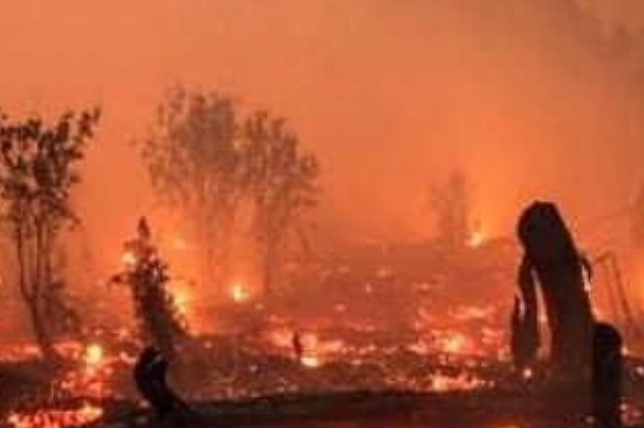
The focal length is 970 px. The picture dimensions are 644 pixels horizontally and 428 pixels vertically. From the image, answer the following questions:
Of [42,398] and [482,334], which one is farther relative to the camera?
[482,334]

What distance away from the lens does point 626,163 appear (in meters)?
80.2

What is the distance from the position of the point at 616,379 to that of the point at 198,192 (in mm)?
42378

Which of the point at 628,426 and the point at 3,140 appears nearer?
the point at 628,426

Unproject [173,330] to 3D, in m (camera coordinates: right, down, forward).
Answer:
(-4.70, 3.69, 30.40)

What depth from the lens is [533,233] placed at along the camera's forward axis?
1865 cm

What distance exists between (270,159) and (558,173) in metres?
35.4

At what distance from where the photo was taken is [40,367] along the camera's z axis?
2478 centimetres

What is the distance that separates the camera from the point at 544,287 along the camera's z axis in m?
18.9

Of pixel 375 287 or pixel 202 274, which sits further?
pixel 202 274

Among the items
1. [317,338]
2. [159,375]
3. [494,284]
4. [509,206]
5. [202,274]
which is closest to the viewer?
[159,375]

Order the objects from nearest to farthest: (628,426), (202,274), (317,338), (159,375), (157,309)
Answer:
(159,375) < (628,426) < (157,309) < (317,338) < (202,274)

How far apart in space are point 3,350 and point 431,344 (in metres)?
14.0

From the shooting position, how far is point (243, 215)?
74340 mm

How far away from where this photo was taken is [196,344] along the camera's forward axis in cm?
2997

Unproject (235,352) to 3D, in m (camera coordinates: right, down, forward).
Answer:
(-2.50, 4.01, 27.79)

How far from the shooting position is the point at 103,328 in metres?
35.1

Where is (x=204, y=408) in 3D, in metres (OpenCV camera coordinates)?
(-1.62, 2.69, 13.28)

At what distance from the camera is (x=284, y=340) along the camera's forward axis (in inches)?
1305

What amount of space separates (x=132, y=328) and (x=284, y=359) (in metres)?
11.6

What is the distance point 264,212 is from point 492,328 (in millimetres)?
18872

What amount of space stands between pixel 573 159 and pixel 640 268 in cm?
2870

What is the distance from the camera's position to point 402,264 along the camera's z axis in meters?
56.7
